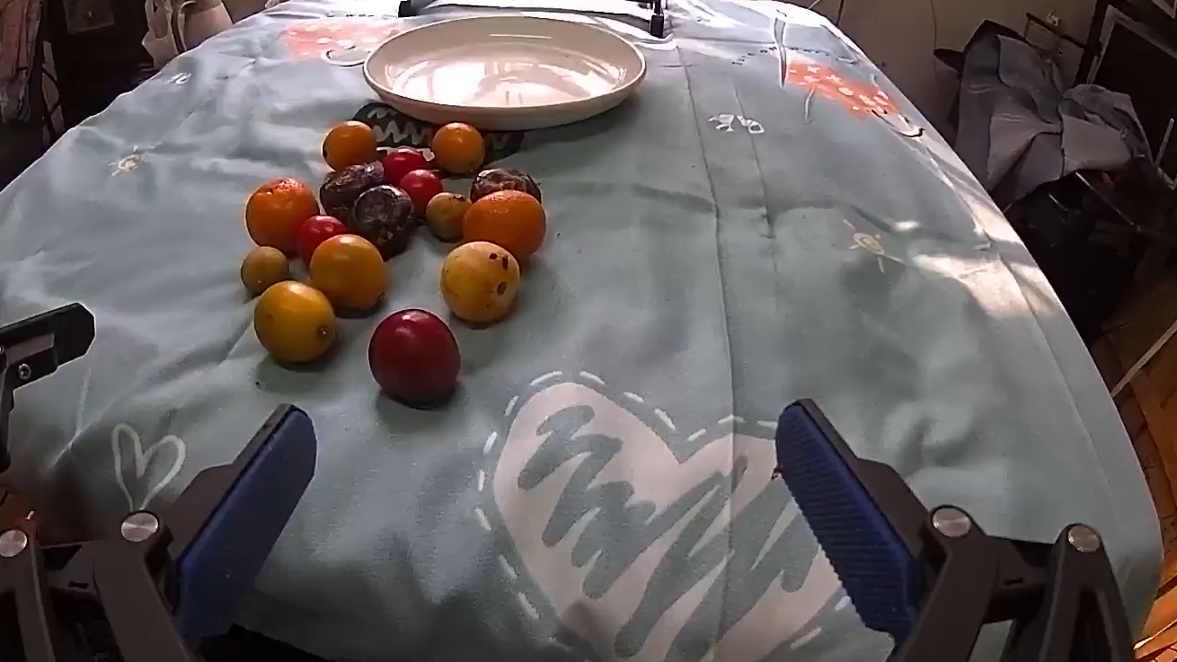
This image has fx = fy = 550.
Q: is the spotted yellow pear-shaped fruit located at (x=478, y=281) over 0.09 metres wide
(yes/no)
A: No.
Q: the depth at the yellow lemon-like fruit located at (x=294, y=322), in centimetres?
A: 22.5 centimetres.
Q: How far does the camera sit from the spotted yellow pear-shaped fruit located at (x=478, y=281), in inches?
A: 10.0 inches.
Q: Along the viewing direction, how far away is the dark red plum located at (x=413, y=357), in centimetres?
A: 21.6 centimetres.
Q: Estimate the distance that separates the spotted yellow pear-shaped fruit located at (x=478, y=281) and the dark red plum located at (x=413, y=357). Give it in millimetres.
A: 52 millimetres.
